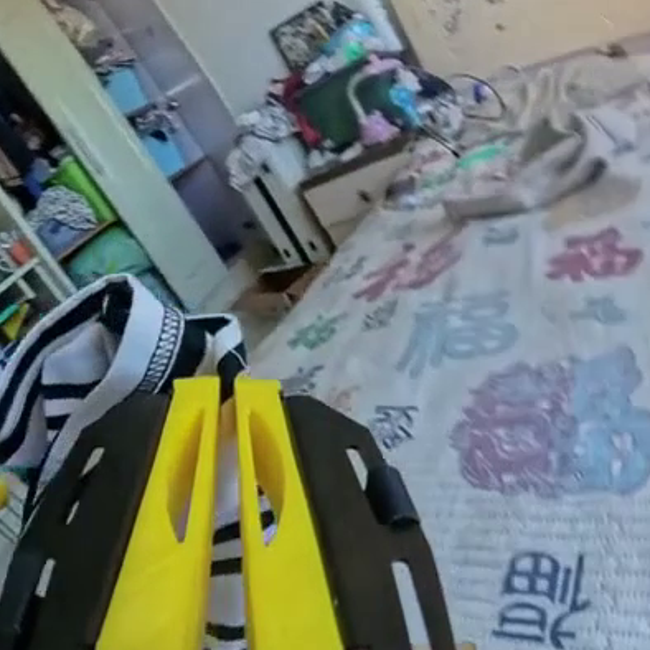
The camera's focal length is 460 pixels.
> what depth is the spot at <556, 55> at
Approximately 1.6 m
> distance from camera to the spot at <464, 61>?
Approximately 1.8 m
> Could you tell me how far apart the spot at <464, 61> and the spot at <416, 50> really are?
Approximately 0.2 m
> Compute the depth of the spot at <629, 376> in camera coordinates.
Approximately 0.4 m
> Measure the straight-line distance from the spot at <584, 622> to the spot at <12, 53>.
Approximately 2.8 m
> Nearer to camera: the spot at <584, 622>, or the spot at <416, 50>?
The spot at <584, 622>
> distance from camera to the spot at <327, 381>?
Approximately 0.6 m
> What's the range from the camera to the spot at <12, 53>?
Approximately 1.8 m
